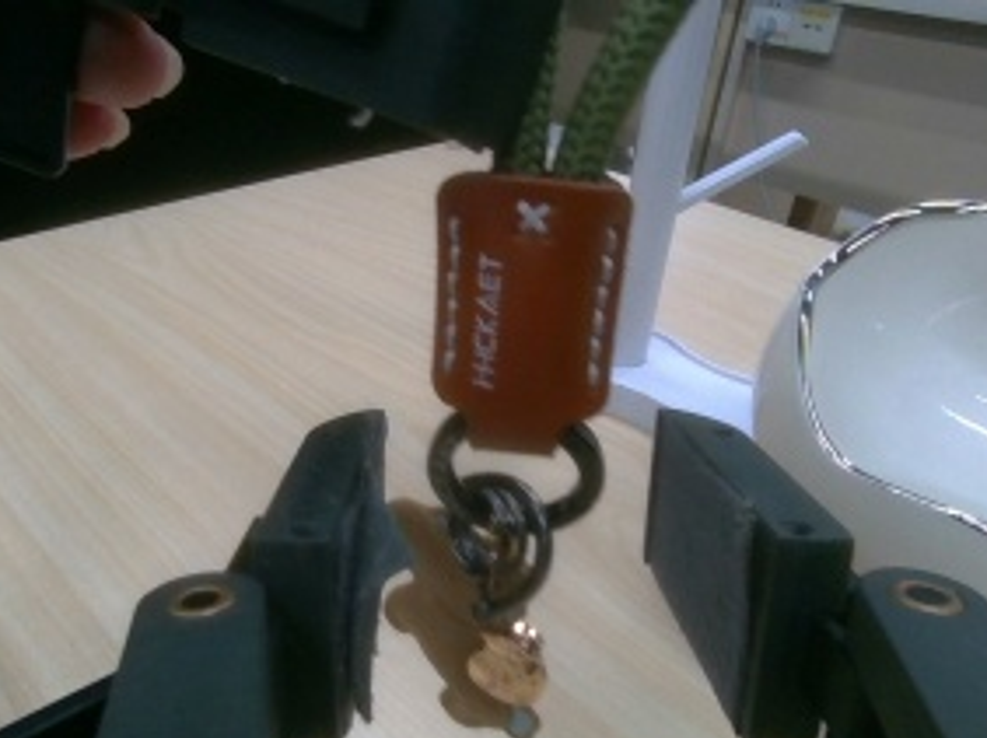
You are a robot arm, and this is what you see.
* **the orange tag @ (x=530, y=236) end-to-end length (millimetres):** 35
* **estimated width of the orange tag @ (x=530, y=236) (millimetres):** 22
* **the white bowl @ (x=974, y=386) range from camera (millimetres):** 240
